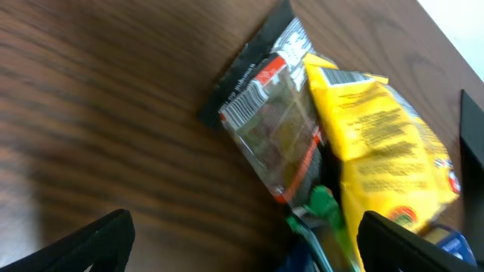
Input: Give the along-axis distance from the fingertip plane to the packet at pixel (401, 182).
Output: I'd say 0.048 meters.
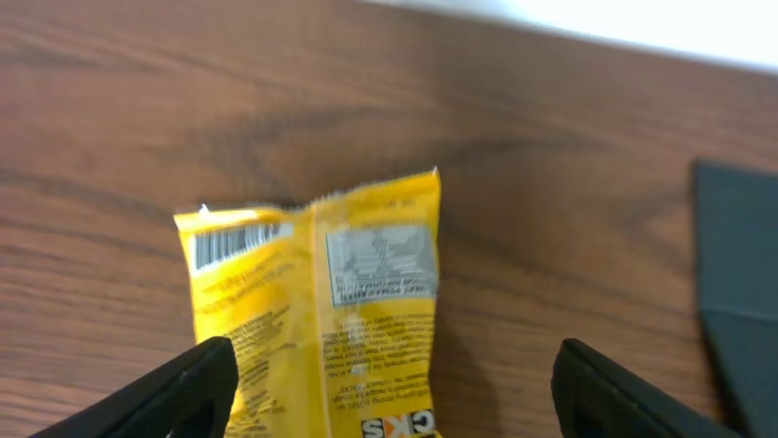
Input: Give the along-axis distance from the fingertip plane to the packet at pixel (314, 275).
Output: I'd say 0.043 meters.
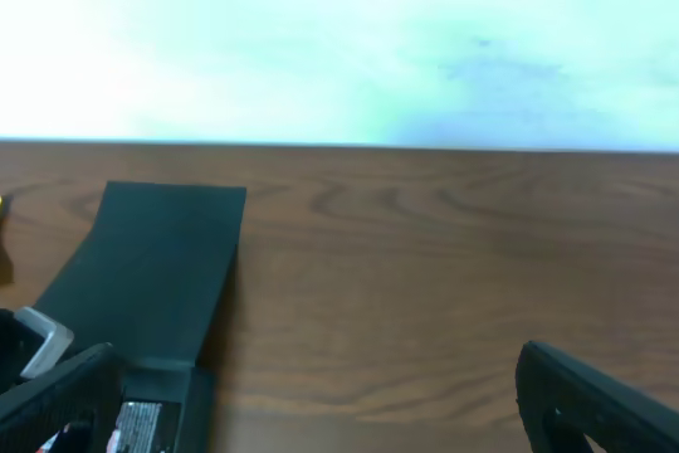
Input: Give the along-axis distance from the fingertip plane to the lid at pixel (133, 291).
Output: I'd say 0.315 meters.
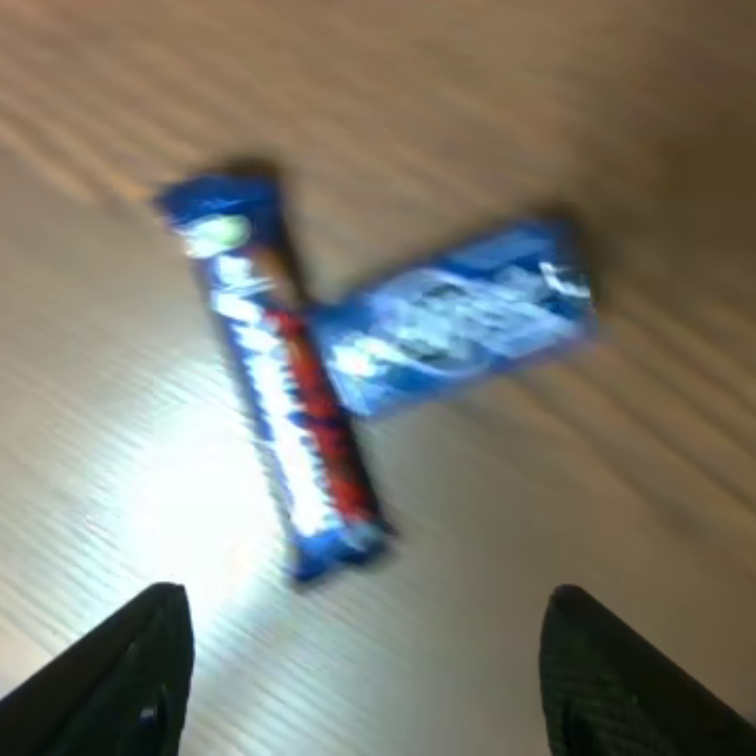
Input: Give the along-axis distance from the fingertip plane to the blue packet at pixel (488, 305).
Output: I'd say 0.122 meters.
